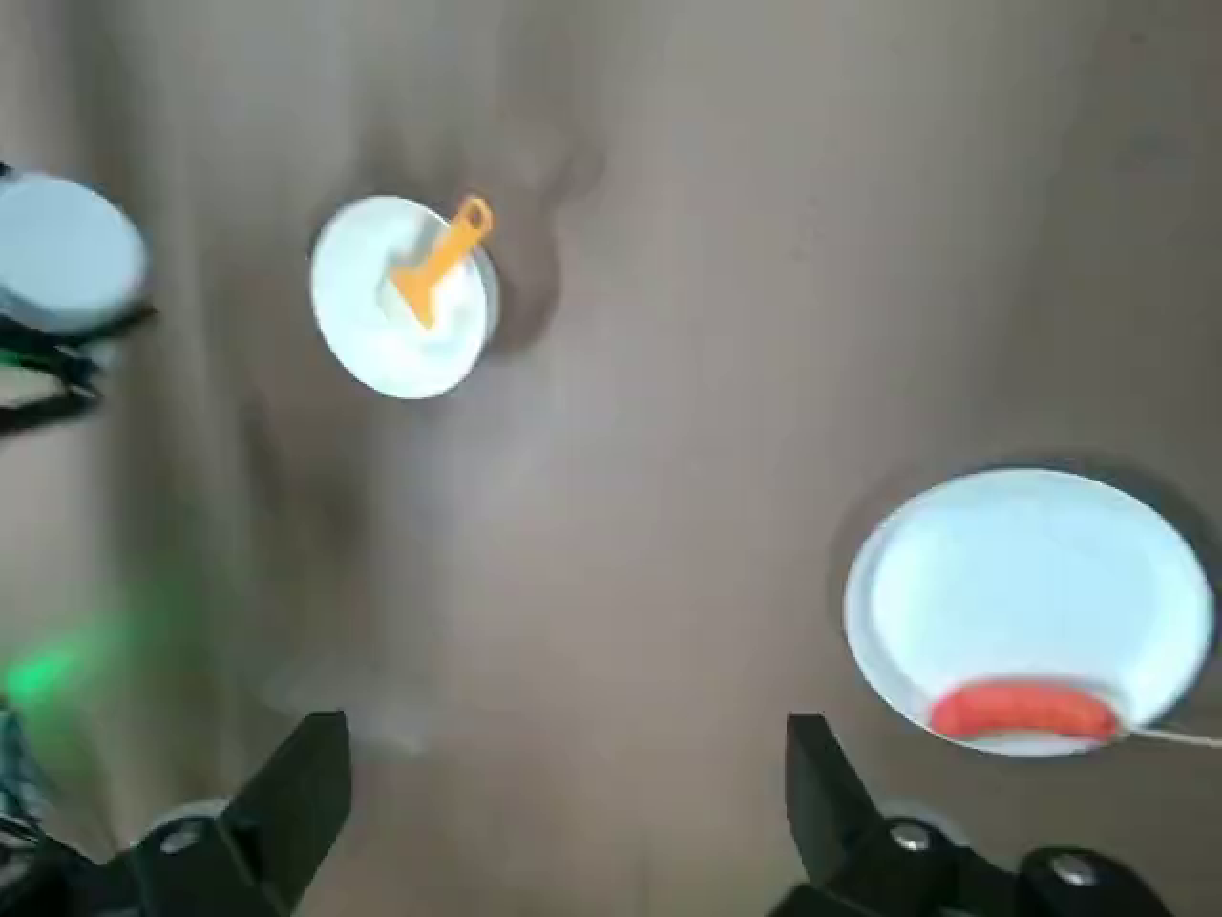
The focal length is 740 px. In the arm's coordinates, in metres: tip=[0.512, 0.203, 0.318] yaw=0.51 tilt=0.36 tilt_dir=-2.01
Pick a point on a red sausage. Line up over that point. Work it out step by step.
Red sausage: at (995, 705)
Going straight down, the gripper lands at: (754, 392)
Gap right in the picture ≈ 0.152 m
Gap up in the picture ≈ -0.174 m
Picture right, in the arm's axes = (cos(yaw), sin(yaw)) = (cos(0.51), sin(0.51)) = (0.873, 0.488)
Picture up, in the arm's axes = (-sin(yaw), cos(yaw)) = (-0.488, 0.873)
Move = gap right × picture right + gap up × picture up = 0.152 × (0.873, 0.488) + (-0.174) × (-0.488, 0.873) = (0.218, -0.078) m
New position = tip + move = (0.512, 0.203) + (0.218, -0.078) = (0.730, 0.125) m
Length of the move = √(0.218² + (-0.078)²) = 0.232 m
Lined up already (within 0.02 m)? 0.232 ≥ 0.02, so no
